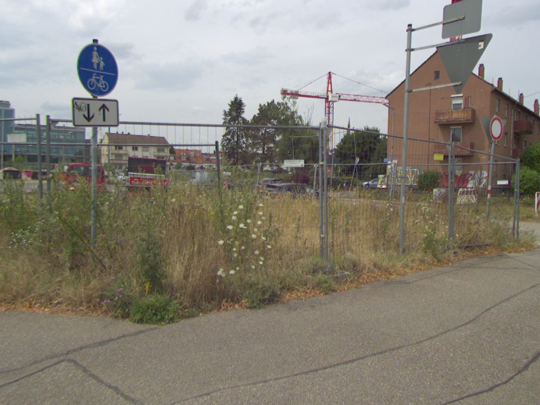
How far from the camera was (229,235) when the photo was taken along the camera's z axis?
559 centimetres

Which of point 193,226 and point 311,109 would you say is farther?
point 311,109

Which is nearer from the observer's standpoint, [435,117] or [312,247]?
[312,247]

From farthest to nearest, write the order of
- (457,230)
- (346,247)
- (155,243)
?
(457,230), (346,247), (155,243)

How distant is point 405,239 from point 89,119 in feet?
16.1

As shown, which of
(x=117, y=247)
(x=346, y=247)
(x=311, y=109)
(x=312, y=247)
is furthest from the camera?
(x=311, y=109)

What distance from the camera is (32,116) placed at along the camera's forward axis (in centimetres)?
549

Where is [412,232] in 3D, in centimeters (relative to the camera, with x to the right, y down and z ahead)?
(248, 49, 806)

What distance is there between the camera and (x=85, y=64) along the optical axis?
5311 mm

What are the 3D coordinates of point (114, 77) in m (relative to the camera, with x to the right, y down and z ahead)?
(-1.95, -1.51, 5.63)

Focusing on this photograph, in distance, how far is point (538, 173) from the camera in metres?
36.8

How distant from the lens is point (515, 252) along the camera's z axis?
895 cm

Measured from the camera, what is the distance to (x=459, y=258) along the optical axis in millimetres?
7891

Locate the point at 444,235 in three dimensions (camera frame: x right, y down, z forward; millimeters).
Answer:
(3046, 554, 8124)

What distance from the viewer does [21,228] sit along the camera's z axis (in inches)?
223

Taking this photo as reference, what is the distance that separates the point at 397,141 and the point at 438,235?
3825 cm

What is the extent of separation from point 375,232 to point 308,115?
2398 inches

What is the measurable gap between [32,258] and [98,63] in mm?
2378

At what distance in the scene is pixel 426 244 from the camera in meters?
7.56

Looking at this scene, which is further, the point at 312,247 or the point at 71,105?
the point at 312,247

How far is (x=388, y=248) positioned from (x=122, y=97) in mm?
4471

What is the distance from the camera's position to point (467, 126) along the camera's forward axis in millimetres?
40552

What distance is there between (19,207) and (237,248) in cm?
288
